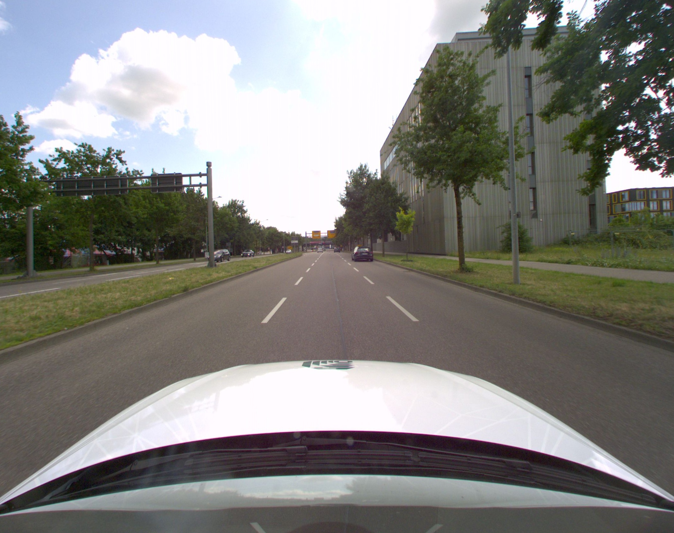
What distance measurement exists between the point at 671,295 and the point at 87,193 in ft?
93.6

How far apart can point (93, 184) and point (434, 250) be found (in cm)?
3411

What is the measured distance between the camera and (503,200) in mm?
34348

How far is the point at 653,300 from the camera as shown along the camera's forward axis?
7.20m

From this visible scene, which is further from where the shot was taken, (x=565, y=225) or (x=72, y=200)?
(x=565, y=225)

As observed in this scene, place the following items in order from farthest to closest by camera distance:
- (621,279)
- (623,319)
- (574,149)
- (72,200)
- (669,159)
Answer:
1. (72,200)
2. (621,279)
3. (574,149)
4. (669,159)
5. (623,319)

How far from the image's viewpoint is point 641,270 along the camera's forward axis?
41.1ft

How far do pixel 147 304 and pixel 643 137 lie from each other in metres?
12.6

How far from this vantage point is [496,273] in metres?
13.8

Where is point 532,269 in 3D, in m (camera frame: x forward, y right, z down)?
(14.53, 8.87, 0.10)

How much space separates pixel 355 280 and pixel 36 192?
19.3 m

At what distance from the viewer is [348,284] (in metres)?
12.0

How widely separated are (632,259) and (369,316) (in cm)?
1429

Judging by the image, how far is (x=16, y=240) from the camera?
98.7 ft

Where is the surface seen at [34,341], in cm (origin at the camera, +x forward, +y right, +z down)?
(442, -444, 109)

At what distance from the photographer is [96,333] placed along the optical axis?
5371mm

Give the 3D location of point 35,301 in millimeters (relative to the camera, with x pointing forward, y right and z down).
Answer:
(7753, -7851, 905)

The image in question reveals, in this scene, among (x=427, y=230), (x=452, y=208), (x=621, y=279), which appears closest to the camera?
(x=621, y=279)

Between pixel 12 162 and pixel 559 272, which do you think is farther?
pixel 12 162

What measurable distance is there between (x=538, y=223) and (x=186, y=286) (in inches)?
1458

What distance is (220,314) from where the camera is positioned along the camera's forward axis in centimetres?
687

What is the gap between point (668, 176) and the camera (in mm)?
7493

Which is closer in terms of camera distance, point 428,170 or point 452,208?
point 428,170
